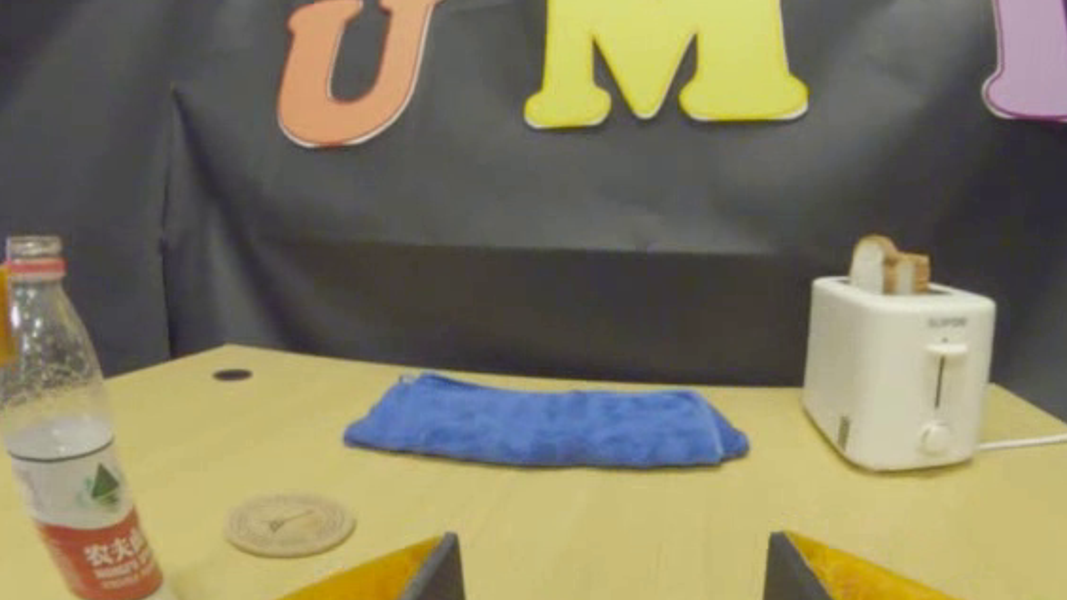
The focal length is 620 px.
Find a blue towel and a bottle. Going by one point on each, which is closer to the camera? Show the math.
Blue towel: at (453, 419), depth ≈ 55.2 cm
Bottle: at (116, 566), depth ≈ 18.4 cm
Depths: 18.4 < 55.2
Answer: bottle
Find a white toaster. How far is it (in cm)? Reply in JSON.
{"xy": [897, 343], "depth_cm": 46.2}
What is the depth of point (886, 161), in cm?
67.5
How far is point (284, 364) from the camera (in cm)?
82.4
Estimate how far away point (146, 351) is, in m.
1.09
